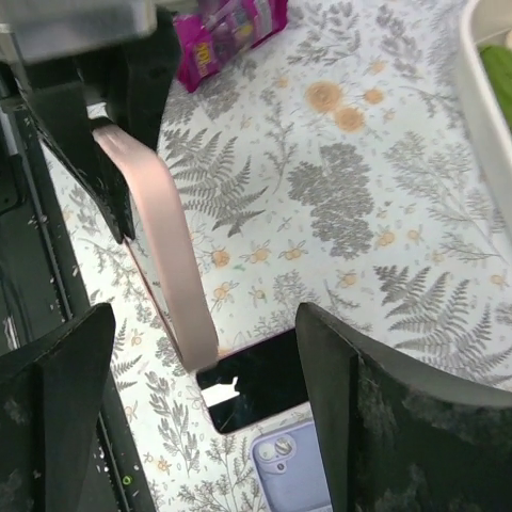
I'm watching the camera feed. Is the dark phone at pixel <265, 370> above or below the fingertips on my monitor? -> The dark phone at pixel <265, 370> appears below the fingertips in the photo.
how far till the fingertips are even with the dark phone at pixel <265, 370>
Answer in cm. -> In the gripper's forward direction, the gap from the tips to the dark phone at pixel <265, 370> measures 10.2 centimetres.
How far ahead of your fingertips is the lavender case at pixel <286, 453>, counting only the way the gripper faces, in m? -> The approach depth from the fingertips to the lavender case at pixel <286, 453> is about 0.034 metres.
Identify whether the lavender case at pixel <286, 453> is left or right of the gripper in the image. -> To bring the tool in line with the lavender case at pixel <286, 453>, nudge it right.
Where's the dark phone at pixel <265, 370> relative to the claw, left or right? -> With respect to the fingers, the dark phone at pixel <265, 370> is located on the right.
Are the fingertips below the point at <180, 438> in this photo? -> No.
